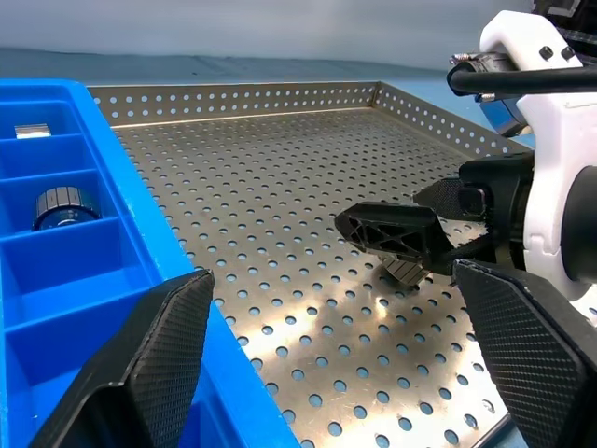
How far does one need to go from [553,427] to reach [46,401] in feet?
0.536

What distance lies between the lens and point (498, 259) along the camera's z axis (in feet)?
0.539

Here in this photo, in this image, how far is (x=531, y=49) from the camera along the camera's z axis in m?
0.142

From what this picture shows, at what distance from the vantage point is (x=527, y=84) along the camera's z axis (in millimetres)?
109

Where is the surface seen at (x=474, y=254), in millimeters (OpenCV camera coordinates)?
(83, 14, 176)

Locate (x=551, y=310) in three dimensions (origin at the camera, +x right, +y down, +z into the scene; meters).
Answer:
(0.047, 0.016, 0.068)

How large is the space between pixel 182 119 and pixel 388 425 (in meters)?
0.375

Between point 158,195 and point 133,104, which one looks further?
point 133,104

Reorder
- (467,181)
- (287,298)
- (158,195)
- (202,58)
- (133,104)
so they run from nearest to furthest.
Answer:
1. (467,181)
2. (287,298)
3. (158,195)
4. (133,104)
5. (202,58)

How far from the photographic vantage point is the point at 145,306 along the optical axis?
0.250 ft

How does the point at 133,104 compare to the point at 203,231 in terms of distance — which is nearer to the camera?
the point at 203,231

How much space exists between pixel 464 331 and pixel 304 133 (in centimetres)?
29.7

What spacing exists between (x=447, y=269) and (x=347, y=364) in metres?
0.075

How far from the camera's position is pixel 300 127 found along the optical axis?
0.464 metres

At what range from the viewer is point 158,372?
6.8 cm

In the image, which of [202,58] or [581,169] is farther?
[202,58]

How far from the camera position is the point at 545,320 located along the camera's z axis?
0.068 m

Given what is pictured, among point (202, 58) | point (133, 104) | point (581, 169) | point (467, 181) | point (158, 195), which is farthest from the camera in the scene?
point (202, 58)

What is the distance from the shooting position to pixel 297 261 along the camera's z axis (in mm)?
258

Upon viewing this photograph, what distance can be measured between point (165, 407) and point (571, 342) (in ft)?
0.243

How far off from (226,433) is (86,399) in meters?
0.055

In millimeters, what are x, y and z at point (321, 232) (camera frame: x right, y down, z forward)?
(16, 5, 290)

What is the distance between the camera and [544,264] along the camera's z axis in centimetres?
13.8
